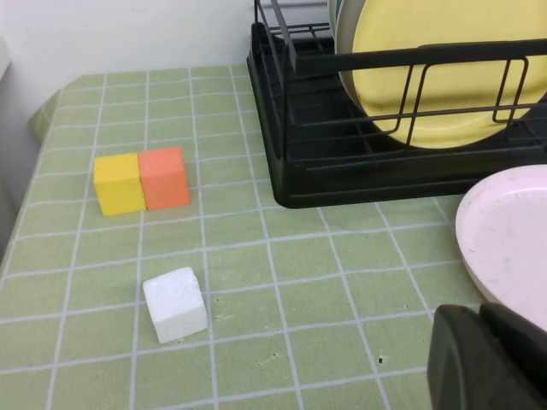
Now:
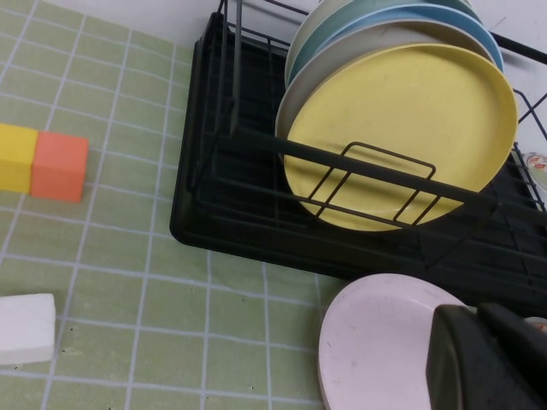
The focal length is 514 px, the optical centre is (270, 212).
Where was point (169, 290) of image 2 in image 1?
[293, 247]
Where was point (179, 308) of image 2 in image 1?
[308, 259]
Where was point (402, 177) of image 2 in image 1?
[478, 48]
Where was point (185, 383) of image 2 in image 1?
[338, 317]
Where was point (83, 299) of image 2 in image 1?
[219, 274]
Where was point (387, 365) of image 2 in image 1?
[544, 253]
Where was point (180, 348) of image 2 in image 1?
[321, 290]
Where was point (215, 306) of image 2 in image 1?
[342, 248]
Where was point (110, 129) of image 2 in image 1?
[197, 143]
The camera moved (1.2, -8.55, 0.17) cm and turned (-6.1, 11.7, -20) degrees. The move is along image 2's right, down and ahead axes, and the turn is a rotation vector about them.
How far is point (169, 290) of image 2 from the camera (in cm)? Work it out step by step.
Same point in image 1: (293, 247)
Lens distortion: small
With the camera's turn undone = (293, 247) rotated by (6.1, -11.7, 20) degrees = (185, 181)
Disparity in y = 181 - 290 = -109 px
Pixels from centre = 181 - 212 = -31 px
Depth = (focal length · move down - pixels from centre · move ahead) / disparity = (514 · (-8.55) - (-31) · 0.17) / (-109) = (-4394.7 - (-5.27)) / (-109) = -4389.43 / (-109) = 40.3 cm
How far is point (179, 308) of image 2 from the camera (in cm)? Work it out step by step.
Same point in image 1: (308, 259)
Lens distortion: small
With the camera's turn undone = (308, 259) rotated by (6.1, -11.7, 20) degrees = (196, 197)
Disparity in y = 197 - 308 = -111 px
Pixels from centre = 197 - 212 = -15 px
Depth = (focal length · move down - pixels from centre · move ahead) / disparity = (514 · (-8.55) - (-15) · 0.17) / (-111) = (-4394.7 - (-2.55)) / (-111) = -4392.15 / (-111) = 39.6 cm
